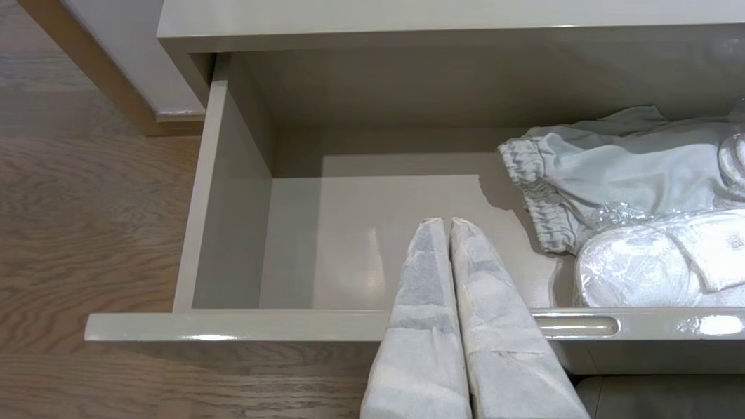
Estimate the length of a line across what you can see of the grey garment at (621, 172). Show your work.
True size ~ 23.0 cm
Edges: (524, 199), (718, 146)
Size in pixels = sqrt((718 - 524)**2 + (199 - 146)**2) = 201 px
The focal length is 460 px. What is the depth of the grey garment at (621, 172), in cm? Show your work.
Distance = focal length * true size / size in pixels = 460 * 23.0 / 201 = 52.6 cm
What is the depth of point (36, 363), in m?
0.905
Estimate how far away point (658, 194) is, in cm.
51.5
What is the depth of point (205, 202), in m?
0.384
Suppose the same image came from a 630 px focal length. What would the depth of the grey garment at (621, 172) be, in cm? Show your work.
Distance = focal length * true size / size in pixels = 630 * 23.0 / 201 = 72.1 cm
